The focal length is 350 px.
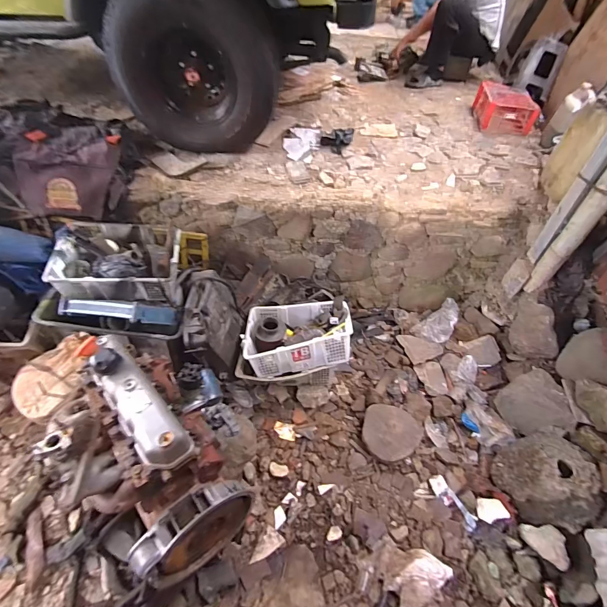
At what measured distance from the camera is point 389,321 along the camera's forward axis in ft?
6.432

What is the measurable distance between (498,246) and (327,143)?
1.036 metres

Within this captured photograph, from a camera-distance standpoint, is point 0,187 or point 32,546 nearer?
point 32,546

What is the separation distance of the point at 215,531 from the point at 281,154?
5.545ft

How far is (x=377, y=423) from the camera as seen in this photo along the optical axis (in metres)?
1.573

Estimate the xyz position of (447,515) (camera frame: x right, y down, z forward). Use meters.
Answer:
(0.558, 0.819, 1.347)

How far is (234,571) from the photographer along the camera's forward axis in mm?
1250

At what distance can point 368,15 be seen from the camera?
161.9cm

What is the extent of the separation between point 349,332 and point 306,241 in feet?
1.747

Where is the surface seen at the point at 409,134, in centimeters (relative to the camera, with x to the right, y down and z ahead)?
(61.2, -96.8, 200.1)

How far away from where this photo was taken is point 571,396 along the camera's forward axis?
144.9 cm

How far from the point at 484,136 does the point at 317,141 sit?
980 mm

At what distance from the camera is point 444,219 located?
5.460 ft

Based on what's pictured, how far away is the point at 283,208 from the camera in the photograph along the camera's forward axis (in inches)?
65.83

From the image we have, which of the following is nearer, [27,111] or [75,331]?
[75,331]

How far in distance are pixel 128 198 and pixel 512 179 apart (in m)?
1.888

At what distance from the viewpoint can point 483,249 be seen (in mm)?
1756

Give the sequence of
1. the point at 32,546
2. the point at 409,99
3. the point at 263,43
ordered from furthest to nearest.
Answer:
the point at 409,99
the point at 263,43
the point at 32,546

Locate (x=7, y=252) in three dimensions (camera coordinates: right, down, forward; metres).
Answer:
(-1.219, -0.209, 1.508)

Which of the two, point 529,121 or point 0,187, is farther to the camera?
point 529,121

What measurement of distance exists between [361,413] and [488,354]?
0.752 metres

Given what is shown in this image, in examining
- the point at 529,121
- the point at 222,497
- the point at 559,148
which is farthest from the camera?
the point at 529,121

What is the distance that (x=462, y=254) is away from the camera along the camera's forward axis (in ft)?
5.784
